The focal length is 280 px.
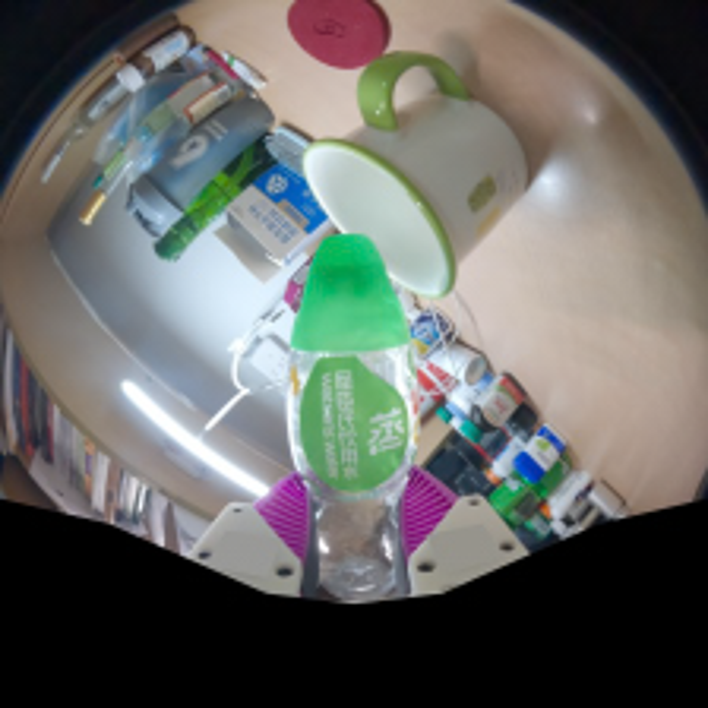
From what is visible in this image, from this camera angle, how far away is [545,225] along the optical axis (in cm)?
13.1

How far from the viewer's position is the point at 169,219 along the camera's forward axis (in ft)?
0.84

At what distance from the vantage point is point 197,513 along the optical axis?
0.931ft

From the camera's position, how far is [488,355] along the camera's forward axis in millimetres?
390

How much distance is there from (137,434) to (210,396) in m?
0.33

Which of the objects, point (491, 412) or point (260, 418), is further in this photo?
point (260, 418)

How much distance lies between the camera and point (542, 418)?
0.36 meters

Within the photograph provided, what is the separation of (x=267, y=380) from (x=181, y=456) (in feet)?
1.12

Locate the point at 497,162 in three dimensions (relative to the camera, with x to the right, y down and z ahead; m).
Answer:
(0.066, -0.088, 0.091)

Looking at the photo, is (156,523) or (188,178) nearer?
(188,178)

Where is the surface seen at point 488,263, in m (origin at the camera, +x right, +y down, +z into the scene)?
(0.122, -0.081, 0.221)

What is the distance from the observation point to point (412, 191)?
0.08m

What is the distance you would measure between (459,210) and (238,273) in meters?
0.56

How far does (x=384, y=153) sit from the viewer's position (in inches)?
3.02

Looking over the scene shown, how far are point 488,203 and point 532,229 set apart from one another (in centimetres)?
7.8

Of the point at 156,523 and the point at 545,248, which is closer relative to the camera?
the point at 545,248

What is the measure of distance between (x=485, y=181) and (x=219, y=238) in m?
0.34

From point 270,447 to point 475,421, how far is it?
0.55 metres

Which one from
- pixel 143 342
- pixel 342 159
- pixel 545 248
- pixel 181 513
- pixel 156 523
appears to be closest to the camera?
pixel 342 159

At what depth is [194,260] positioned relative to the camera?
1.671 ft

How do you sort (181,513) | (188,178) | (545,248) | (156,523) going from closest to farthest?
(545,248) < (188,178) < (181,513) < (156,523)

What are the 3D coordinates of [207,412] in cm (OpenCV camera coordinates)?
(-37.8, 15.3, 62.7)

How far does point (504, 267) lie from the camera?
0.20 metres
